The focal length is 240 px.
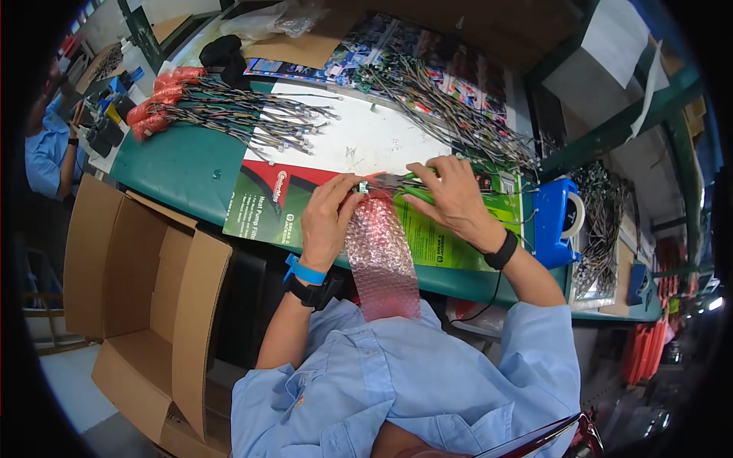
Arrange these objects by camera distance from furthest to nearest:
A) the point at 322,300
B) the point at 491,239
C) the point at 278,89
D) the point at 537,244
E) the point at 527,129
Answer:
the point at 527,129, the point at 537,244, the point at 278,89, the point at 322,300, the point at 491,239

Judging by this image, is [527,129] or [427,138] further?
[527,129]

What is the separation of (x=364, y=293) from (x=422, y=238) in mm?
134

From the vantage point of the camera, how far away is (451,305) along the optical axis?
0.742 meters

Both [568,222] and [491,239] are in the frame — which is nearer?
[491,239]

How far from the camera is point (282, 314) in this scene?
0.309 m

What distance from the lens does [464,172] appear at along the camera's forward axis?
0.999 ft

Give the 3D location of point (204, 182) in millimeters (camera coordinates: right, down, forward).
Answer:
(-306, -77, 337)

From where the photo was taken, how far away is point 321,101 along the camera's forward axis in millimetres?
407

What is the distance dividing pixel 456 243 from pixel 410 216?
10.5 cm

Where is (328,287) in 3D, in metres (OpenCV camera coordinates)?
(-0.071, 0.097, 0.354)

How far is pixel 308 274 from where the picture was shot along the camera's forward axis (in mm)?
319

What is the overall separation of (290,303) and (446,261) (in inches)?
10.50

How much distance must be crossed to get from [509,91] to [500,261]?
0.522m

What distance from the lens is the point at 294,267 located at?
333 millimetres

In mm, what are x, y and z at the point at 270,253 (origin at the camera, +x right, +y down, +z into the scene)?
(-293, 79, 617)

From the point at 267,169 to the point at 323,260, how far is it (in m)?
0.190

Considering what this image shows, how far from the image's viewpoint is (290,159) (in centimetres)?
37.7

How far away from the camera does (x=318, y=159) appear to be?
1.272ft

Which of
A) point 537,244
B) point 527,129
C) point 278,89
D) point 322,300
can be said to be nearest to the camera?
point 322,300

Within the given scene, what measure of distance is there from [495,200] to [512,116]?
253mm

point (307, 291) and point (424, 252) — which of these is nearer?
point (307, 291)

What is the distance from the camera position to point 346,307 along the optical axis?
0.481m
